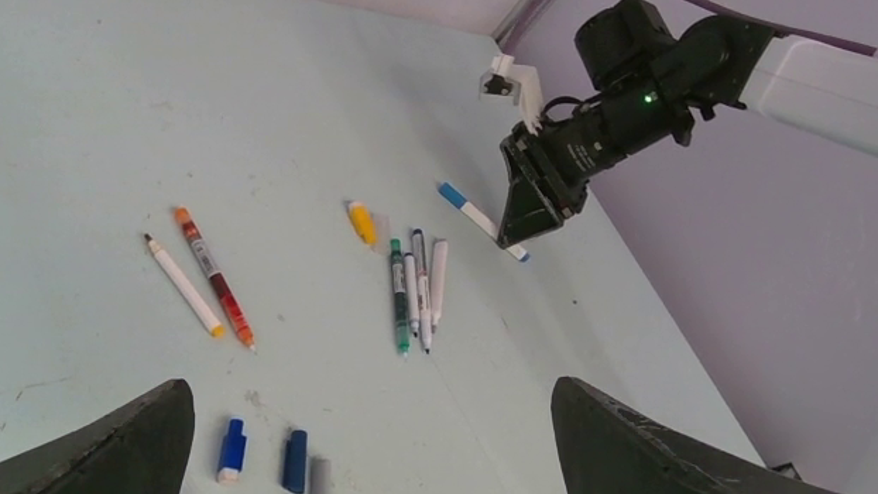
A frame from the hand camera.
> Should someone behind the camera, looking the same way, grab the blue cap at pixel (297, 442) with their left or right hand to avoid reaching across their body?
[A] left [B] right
A
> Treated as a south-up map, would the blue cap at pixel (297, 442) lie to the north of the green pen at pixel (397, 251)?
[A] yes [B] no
A
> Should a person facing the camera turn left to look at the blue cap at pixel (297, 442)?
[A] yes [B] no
B
